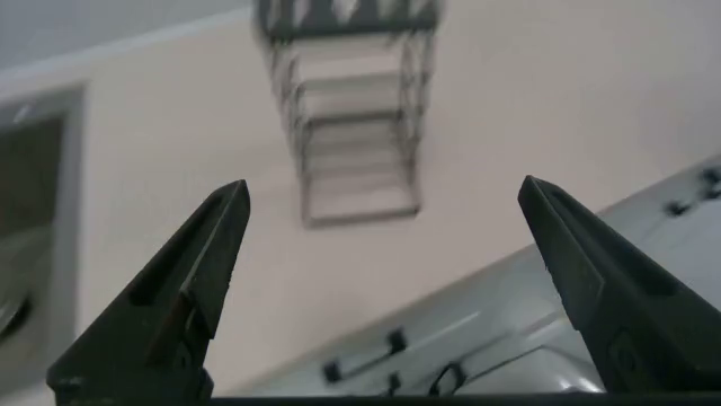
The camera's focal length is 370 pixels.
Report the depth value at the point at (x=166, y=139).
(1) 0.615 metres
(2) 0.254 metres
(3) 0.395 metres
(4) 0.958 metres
3
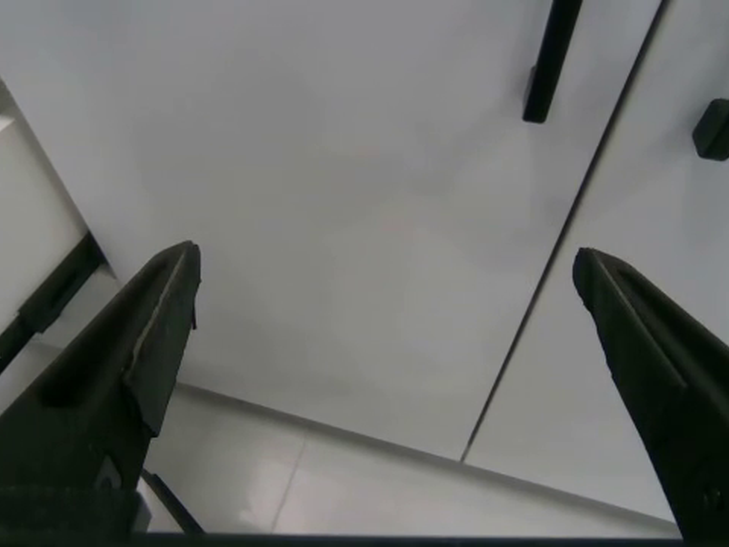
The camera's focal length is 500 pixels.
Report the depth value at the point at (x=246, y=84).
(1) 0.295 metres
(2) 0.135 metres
1
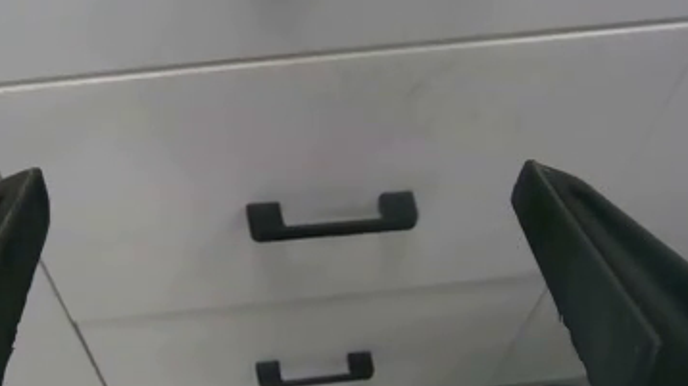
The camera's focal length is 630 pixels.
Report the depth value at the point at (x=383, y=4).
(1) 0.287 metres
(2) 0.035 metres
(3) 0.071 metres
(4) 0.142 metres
1
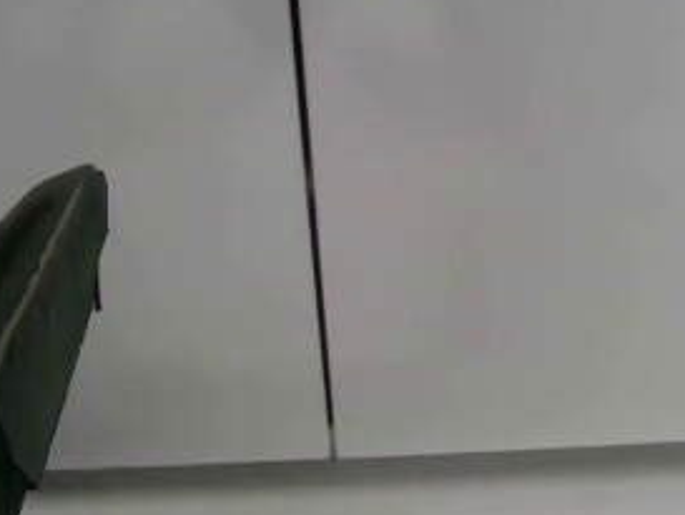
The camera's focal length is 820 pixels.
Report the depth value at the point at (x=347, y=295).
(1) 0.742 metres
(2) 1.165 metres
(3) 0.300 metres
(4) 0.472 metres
4
